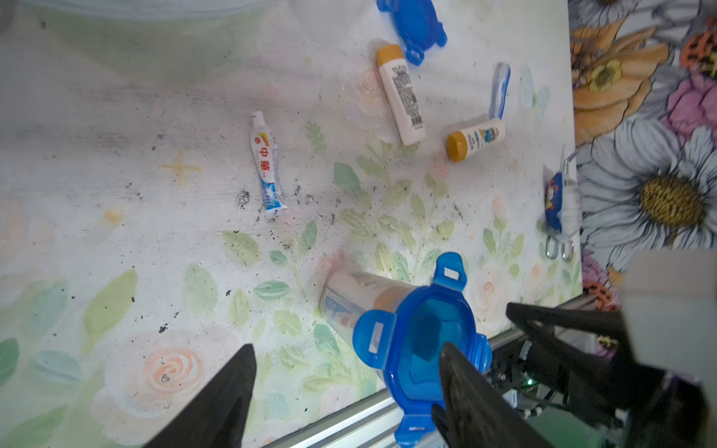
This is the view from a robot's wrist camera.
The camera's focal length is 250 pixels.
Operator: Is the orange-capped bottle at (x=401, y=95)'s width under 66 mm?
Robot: Yes.
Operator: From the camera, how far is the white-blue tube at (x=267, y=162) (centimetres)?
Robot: 25.4 cm.
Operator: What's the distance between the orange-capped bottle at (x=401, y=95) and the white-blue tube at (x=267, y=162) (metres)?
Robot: 0.192 m.
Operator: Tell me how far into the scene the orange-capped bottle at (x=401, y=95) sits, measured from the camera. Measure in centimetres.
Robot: 32.6 cm.
